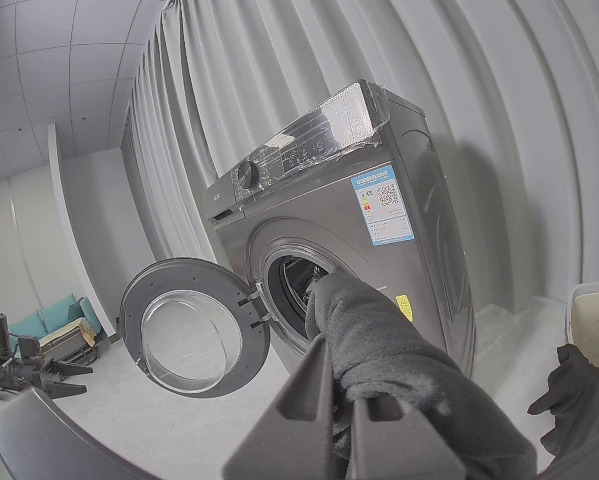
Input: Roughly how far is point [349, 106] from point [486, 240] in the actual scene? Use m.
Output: 0.776m.
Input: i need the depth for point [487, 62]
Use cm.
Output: 44.2cm.
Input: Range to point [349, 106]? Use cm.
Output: 27.2cm.
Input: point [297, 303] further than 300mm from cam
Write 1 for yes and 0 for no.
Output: 1
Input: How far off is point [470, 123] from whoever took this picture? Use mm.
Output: 535mm.
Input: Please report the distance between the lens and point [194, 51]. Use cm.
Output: 124.1cm.
